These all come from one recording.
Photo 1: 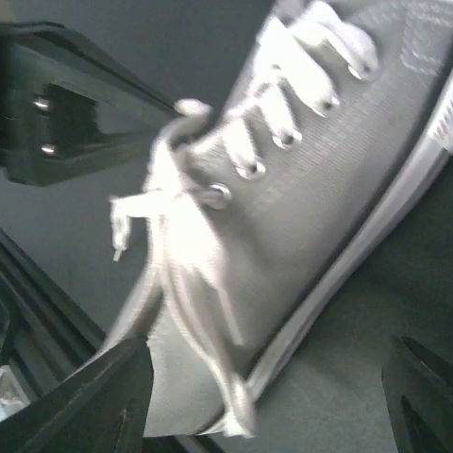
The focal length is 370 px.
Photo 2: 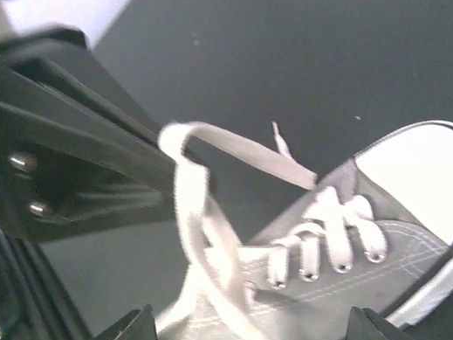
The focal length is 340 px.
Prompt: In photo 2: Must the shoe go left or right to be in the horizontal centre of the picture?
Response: left

